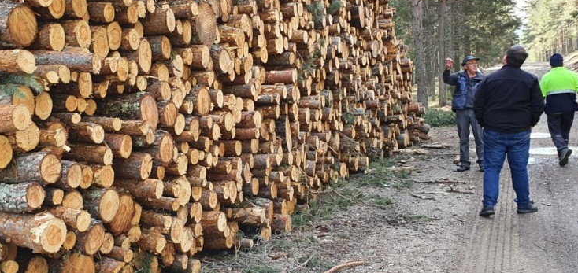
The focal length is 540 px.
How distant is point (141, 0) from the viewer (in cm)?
491

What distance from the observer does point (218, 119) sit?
5655 millimetres

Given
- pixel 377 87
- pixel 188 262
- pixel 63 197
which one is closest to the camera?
pixel 63 197

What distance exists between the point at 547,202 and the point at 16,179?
20.8 feet

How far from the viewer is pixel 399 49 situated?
13772mm

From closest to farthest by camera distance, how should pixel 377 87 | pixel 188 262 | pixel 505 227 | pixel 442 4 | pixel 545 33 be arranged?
pixel 188 262 → pixel 505 227 → pixel 377 87 → pixel 442 4 → pixel 545 33

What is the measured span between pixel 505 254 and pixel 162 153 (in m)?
3.47

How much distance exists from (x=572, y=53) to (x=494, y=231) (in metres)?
62.3

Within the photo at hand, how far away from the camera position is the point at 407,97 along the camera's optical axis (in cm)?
1364

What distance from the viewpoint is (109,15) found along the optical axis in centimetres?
451

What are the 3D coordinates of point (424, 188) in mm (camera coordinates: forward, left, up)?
(8559, -2076, -803)

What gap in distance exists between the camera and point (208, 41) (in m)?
5.65

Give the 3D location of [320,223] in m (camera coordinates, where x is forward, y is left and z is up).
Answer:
(6.91, -0.40, -1.10)

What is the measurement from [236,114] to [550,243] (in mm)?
3526

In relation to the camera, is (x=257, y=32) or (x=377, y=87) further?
(x=377, y=87)

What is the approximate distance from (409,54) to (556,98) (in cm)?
1689

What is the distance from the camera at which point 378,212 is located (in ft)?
24.1

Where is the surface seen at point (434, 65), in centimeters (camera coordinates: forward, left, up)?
(3191, -833, 409)

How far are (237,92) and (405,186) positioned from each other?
11.9ft

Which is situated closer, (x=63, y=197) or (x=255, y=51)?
(x=63, y=197)

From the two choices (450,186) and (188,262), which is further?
(450,186)

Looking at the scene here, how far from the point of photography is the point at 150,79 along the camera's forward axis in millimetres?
5019

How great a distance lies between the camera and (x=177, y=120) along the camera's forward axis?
5.12 m
